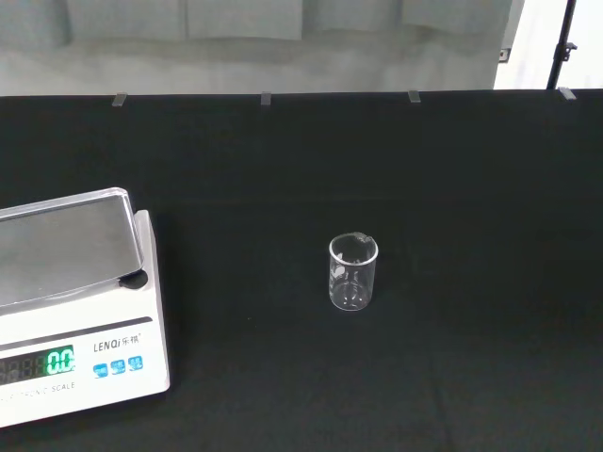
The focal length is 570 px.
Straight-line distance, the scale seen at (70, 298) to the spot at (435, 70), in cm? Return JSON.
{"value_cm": 95.7}
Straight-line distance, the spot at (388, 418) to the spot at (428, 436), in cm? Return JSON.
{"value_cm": 3.9}
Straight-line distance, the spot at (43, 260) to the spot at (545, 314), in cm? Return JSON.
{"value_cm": 55.1}
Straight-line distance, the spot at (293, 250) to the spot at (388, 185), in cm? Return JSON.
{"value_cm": 19.6}
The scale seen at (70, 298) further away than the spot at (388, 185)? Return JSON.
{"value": false}
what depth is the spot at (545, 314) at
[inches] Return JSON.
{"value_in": 25.7}
